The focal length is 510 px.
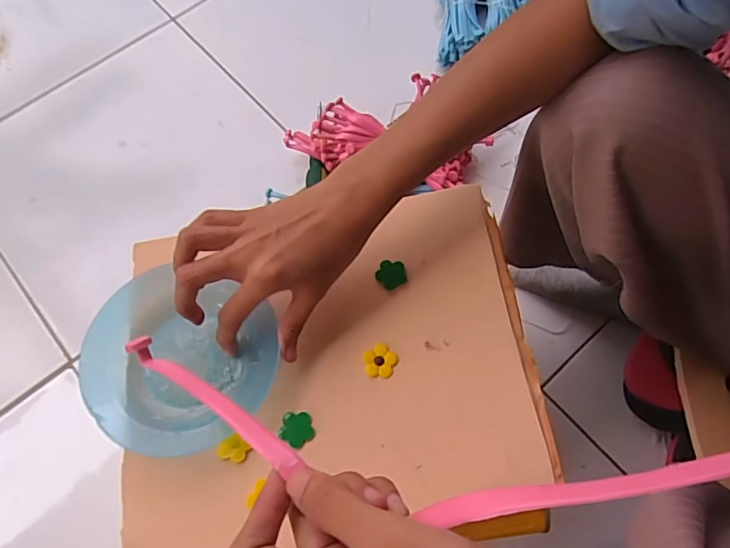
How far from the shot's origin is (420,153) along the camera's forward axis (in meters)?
0.322

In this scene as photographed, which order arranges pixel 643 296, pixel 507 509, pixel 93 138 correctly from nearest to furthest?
pixel 507 509, pixel 643 296, pixel 93 138

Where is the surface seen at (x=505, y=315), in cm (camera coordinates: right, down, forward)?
(10.3, 3.0, 36.7)

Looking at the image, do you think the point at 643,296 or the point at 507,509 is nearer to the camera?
the point at 507,509

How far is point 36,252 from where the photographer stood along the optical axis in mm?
692

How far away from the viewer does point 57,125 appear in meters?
0.733

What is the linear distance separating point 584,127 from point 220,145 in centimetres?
57.5

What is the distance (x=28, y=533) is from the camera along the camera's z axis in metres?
0.556

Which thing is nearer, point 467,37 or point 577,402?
point 577,402

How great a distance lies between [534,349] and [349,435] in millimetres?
334

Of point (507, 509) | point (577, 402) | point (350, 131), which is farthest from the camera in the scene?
point (350, 131)

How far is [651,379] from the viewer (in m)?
0.507

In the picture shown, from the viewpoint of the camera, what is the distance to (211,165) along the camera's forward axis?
750 millimetres

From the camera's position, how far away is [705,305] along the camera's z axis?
37.2cm

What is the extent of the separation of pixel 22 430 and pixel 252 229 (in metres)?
0.446

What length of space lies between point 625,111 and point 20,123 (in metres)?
0.782

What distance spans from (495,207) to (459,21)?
0.266 metres

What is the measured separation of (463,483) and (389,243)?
0.586ft

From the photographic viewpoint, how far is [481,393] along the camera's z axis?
351 millimetres

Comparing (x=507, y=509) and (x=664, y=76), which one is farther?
(x=664, y=76)

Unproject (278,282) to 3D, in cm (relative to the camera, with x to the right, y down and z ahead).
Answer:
(-5.3, 0.5, 31.9)

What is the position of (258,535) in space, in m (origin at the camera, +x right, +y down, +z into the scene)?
(-0.041, 0.100, 0.197)

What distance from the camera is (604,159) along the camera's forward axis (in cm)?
29.6
